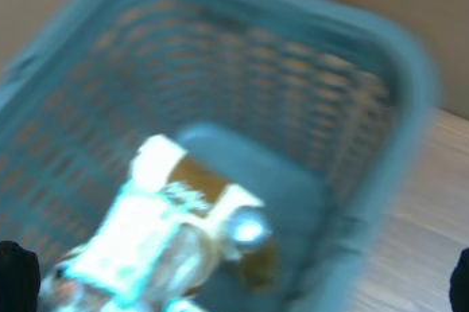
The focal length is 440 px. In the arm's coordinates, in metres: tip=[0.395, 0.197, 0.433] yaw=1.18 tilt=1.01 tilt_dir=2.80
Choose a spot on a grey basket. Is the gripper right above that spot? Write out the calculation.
Grey basket: at (192, 51)
Where the gripper would land: below the picture
Error right in the picture ≈ -0.071 m
Error up in the picture ≈ 0.279 m
Picture right, in the arm's axes = (cos(yaw), sin(yaw)) = (cos(1.18), sin(1.18)) = (0.381, 0.925)
Picture up, in the arm's axes = (-sin(yaw), cos(yaw)) = (-0.925, 0.381)
Move = error right × picture right + error up × picture up = -0.071 × (0.381, 0.925) + 0.279 × (-0.925, 0.381) = (-0.285, 0.041) m
Goal = tip + move = (0.395, 0.197) + (-0.285, 0.041) = (0.110, 0.238) m
Length of the move = √((-0.285)² + 0.041²) = 0.288 m
Lined up (within 0.02 m)? 0.288 ≥ 0.02, so no
